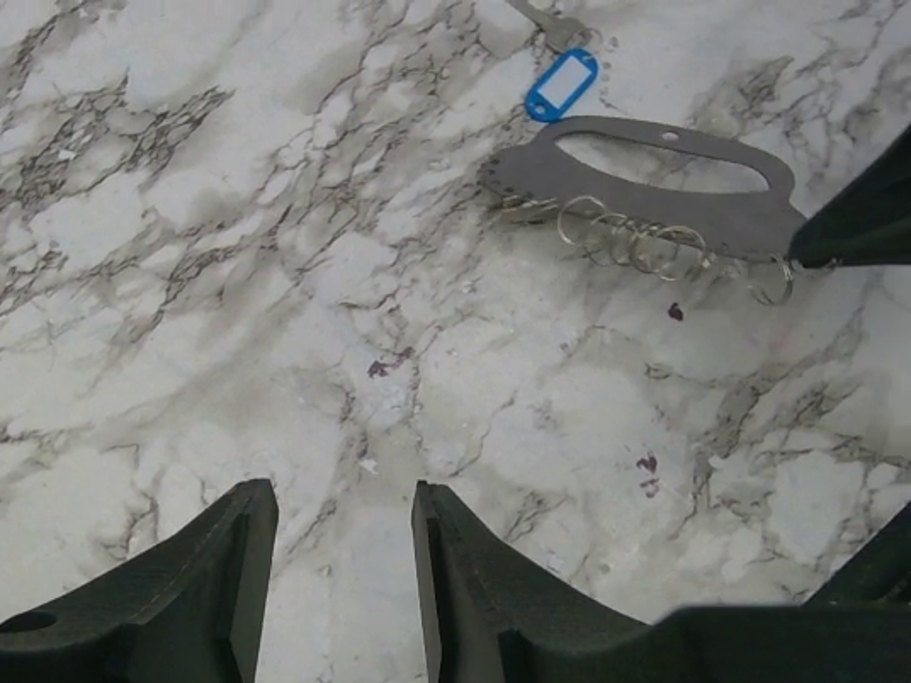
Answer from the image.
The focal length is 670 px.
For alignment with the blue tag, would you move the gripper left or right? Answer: right
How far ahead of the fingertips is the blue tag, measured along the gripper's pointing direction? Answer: 28.8 cm
